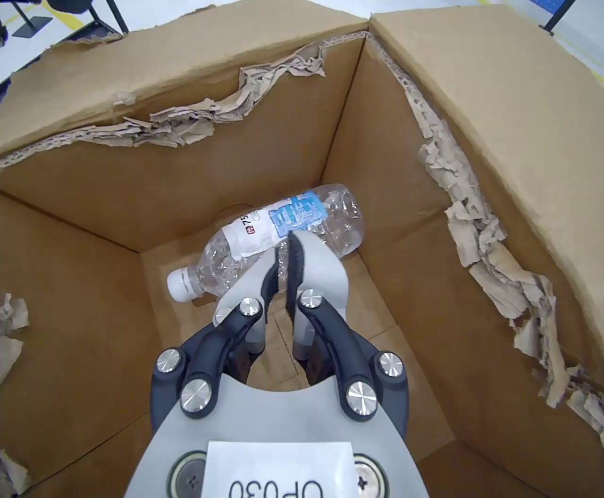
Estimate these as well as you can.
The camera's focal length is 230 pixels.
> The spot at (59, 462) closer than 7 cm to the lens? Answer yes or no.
No
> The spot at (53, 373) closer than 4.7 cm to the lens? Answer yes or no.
No
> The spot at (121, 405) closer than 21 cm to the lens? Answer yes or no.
Yes
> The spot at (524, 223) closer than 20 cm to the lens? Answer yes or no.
Yes
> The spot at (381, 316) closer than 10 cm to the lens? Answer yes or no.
No
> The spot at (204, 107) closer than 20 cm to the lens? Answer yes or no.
Yes
